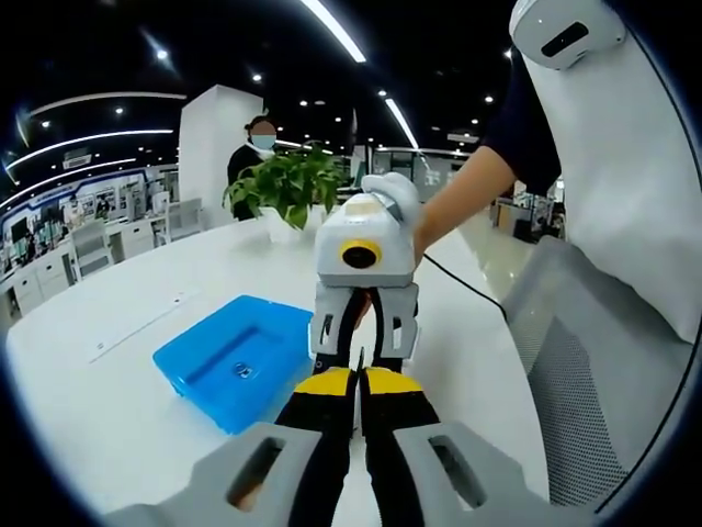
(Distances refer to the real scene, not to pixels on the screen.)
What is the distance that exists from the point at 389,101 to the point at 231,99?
2.73 metres

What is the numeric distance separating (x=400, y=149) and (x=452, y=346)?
5917 millimetres

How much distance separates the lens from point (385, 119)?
4.44 metres

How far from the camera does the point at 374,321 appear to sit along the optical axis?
1.125 ft

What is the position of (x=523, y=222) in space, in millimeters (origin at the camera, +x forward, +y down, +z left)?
(4323, -982, -3921)

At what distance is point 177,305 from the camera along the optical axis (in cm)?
34.0

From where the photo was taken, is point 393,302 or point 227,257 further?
point 227,257

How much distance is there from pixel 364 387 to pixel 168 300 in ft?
1.52

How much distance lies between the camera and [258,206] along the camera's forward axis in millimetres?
682

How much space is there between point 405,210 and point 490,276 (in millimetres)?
3180

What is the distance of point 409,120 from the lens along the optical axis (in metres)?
4.40

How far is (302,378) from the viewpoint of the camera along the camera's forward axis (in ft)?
0.75

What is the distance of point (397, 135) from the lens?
16.847 ft

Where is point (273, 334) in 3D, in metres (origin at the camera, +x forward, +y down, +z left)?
(0.291, 0.095, 0.112)

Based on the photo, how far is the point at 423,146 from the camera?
5.04 meters

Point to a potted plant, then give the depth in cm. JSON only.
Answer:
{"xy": [287, 186], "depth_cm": 63.0}

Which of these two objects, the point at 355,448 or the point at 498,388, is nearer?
the point at 355,448

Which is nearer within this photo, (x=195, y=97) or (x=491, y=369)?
(x=491, y=369)

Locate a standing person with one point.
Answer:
(253, 155)
